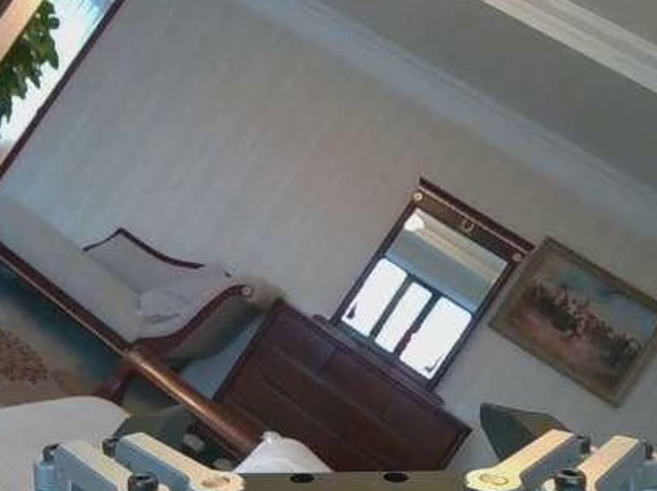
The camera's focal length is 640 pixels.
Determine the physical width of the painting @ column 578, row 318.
approximately 2.6 feet
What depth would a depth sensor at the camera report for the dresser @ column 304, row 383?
approximately 10.6 feet
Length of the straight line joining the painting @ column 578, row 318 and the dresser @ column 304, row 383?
approximately 5.1 feet
